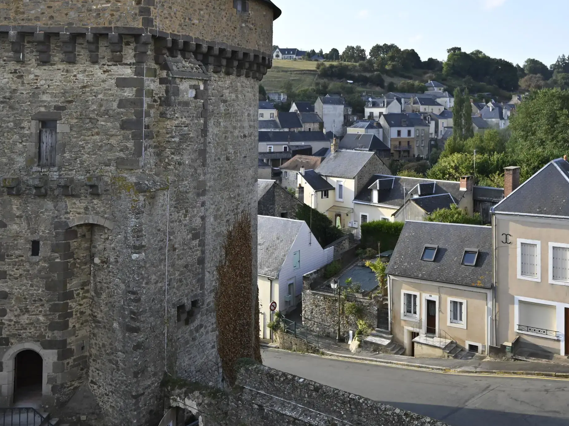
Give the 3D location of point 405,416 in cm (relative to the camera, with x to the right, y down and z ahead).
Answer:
(181, 286, 1030)

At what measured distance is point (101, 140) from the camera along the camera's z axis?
38.6ft

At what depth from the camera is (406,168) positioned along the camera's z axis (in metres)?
63.9

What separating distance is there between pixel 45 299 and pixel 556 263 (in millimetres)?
14941

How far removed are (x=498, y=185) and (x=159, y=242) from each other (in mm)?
38165

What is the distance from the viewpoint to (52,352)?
12.7 meters

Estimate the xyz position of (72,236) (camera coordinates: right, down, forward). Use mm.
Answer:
(-3665, 303, 12414)

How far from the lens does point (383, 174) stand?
49.3 metres

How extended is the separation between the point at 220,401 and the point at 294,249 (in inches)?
783

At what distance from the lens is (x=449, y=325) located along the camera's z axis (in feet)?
76.5

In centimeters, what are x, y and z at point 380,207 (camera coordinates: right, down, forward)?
(633, -56, 4380)

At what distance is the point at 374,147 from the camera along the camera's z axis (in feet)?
207

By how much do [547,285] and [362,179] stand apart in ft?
88.0

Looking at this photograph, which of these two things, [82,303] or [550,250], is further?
[550,250]

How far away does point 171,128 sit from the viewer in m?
12.0

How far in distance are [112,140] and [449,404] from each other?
34.9 feet

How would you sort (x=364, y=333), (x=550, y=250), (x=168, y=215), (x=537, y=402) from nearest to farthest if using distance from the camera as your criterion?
1. (x=168, y=215)
2. (x=537, y=402)
3. (x=550, y=250)
4. (x=364, y=333)

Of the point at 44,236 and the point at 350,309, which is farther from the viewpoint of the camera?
the point at 350,309

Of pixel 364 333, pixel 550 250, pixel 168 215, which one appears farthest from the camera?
pixel 364 333

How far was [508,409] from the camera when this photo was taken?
16.6m

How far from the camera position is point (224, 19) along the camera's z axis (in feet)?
42.8

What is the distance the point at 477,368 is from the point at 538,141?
32.2m

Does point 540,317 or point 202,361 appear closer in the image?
point 202,361
